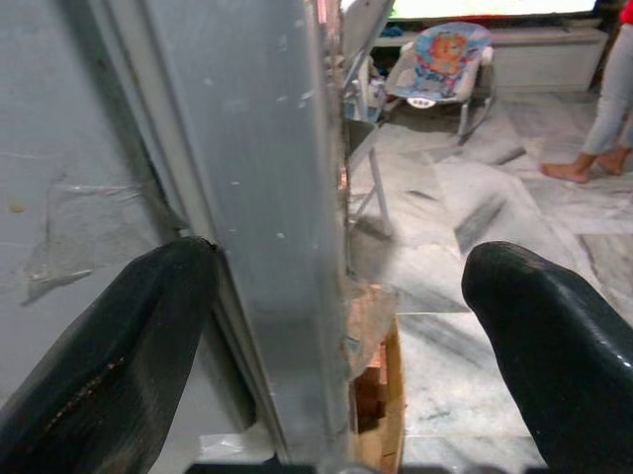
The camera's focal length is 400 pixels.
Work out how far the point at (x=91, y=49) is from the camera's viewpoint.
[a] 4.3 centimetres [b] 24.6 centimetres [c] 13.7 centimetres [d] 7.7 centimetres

[d] 7.7 centimetres

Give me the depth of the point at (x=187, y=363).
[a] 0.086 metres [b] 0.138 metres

[a] 0.086 metres

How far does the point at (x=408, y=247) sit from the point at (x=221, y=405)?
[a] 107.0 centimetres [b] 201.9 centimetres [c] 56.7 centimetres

[a] 107.0 centimetres

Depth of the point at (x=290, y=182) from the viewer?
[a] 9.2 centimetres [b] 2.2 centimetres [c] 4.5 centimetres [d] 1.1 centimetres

[a] 9.2 centimetres

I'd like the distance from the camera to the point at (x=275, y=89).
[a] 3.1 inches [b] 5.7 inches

[a] 3.1 inches

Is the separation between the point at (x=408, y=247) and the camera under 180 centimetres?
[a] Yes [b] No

[a] Yes

